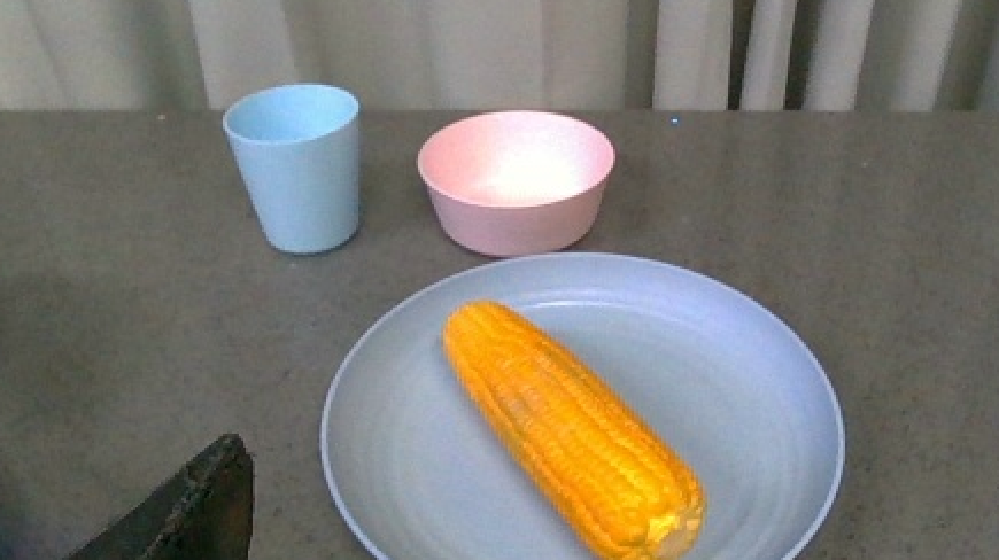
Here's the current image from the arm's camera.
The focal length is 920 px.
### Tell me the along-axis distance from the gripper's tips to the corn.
18.8cm

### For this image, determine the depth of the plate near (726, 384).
44.6cm

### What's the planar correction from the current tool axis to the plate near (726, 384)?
7.6cm right / 21.0cm down

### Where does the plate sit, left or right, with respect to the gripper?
right

